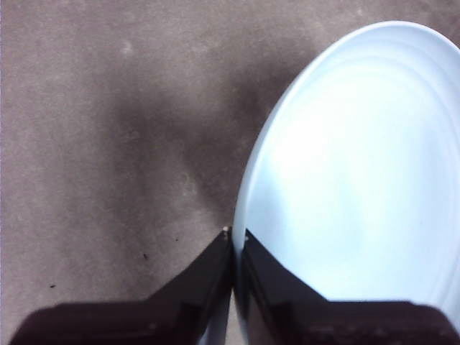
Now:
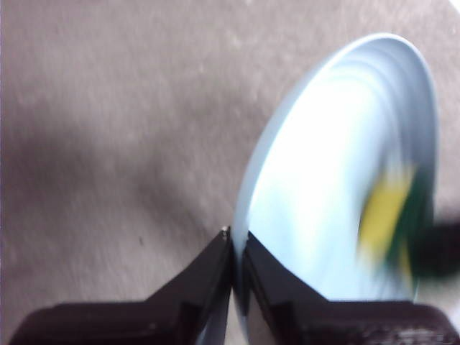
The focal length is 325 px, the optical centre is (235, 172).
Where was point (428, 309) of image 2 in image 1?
on the gripper
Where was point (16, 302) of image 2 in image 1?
[198, 228]
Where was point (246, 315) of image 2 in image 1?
on the gripper
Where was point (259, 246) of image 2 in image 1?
on the gripper
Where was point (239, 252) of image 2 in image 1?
on the gripper
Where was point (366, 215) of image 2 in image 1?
out of view
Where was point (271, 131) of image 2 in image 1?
moved
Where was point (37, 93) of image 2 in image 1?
[210, 46]
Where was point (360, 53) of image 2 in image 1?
moved
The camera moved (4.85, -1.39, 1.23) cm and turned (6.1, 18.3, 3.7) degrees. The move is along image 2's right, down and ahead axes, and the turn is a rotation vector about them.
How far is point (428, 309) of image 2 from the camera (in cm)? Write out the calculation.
Same point in image 1: it moves with the camera, so can't triangulate
Depth by eye ~ 5.6 cm
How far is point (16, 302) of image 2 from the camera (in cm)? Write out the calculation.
Same point in image 1: (198, 228)
Lens distortion: small
With the camera's turn undone = (198, 228) rotated by (-6.1, -18.3, -3.7) degrees = (88, 278)
Disparity in x = 88 - 16 = 72 px
Pixels from centre = 88 - 235 = -147 px
Depth = (focal length * move right - pixels from centre * move ahead) / disparity = (325 * 4.85 - (-147) * 1.23) / 72 = (1576.25 - (-180.81)) / 72 = 1757.06 / 72 = 24.4 cm
